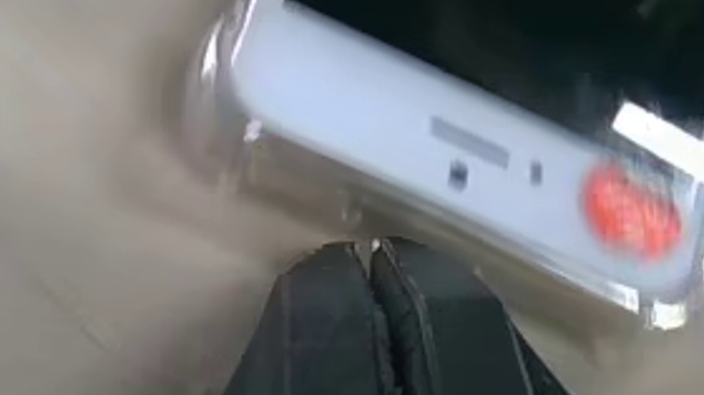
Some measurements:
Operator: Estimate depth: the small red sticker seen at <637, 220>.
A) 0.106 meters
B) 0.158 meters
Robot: A
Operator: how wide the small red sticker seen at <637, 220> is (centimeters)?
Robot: 1.1 centimeters
